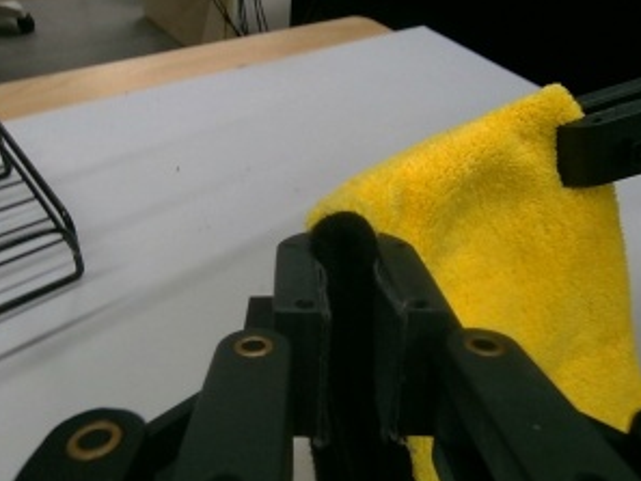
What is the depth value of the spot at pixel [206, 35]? about 1.681 meters
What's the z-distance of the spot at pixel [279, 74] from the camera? about 0.461 meters
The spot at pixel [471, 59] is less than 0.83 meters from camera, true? yes
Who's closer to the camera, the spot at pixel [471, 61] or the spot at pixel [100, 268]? the spot at pixel [100, 268]
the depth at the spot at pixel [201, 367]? about 0.226 meters
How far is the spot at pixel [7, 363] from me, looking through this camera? about 0.210 meters
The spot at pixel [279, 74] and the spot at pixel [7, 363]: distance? about 0.351 meters
